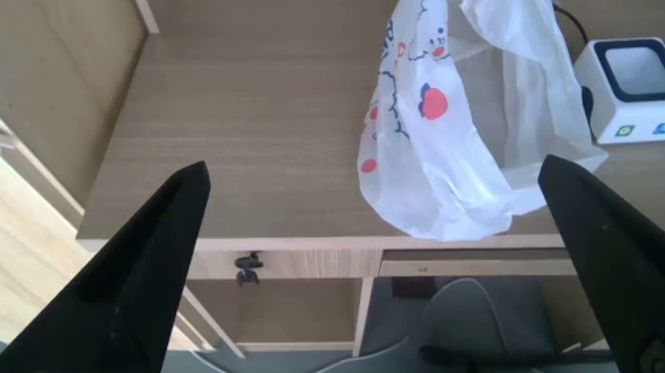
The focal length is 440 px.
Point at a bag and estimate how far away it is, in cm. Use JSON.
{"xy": [451, 145], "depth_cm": 36.4}
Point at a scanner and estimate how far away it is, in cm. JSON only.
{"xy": [635, 86], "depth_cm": 49.2}
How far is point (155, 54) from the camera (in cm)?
60.3
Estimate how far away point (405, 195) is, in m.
0.408
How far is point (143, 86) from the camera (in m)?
0.568
